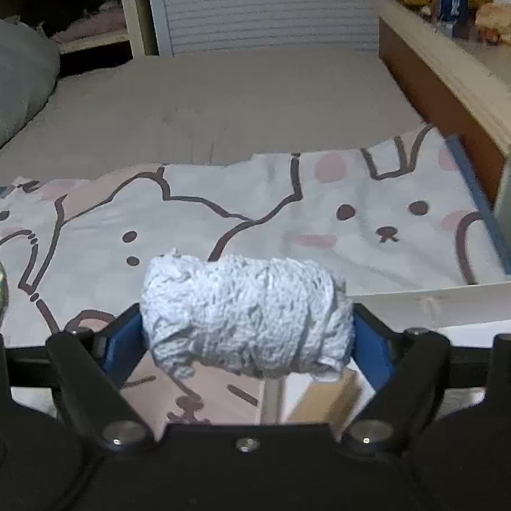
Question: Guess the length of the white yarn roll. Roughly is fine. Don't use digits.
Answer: Six centimetres.

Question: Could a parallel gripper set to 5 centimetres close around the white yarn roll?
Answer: Yes.

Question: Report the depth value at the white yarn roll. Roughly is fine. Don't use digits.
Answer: Eleven centimetres.

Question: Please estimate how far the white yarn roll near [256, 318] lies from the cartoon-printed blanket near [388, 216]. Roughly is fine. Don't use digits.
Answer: Thirty-eight centimetres.

